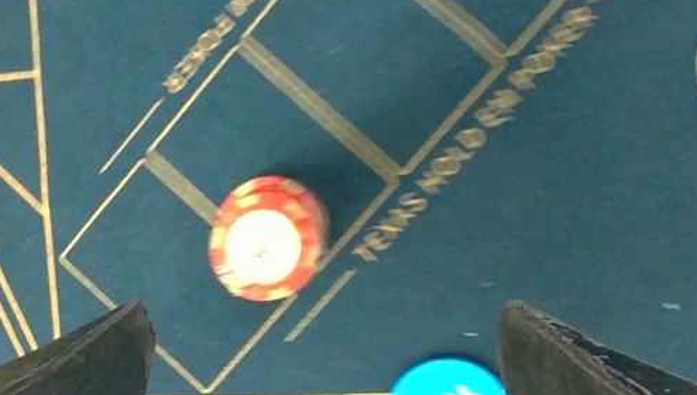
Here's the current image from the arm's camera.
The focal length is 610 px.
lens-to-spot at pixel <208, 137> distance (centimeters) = 26
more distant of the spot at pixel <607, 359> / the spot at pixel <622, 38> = spot at pixel <622, 38>
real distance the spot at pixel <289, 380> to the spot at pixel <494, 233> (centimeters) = 11
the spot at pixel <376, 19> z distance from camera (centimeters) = 25
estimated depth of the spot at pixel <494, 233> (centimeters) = 25
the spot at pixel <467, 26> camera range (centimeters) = 25
